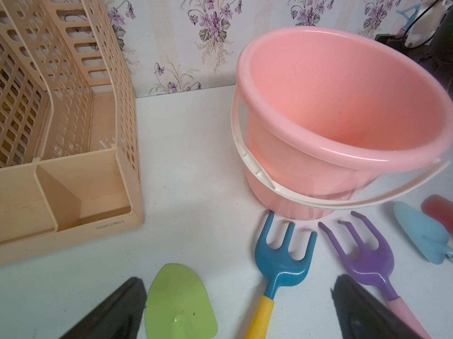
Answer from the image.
**Toward the blue fork located at <282, 261>: must the green shovel located at <178, 306> shift left or right in the frame?**
Right

**Would the fingertips stop short of being level with the blue fork located at <282, 261> if the gripper moved 20 cm the way it points? Answer yes or no.**
No

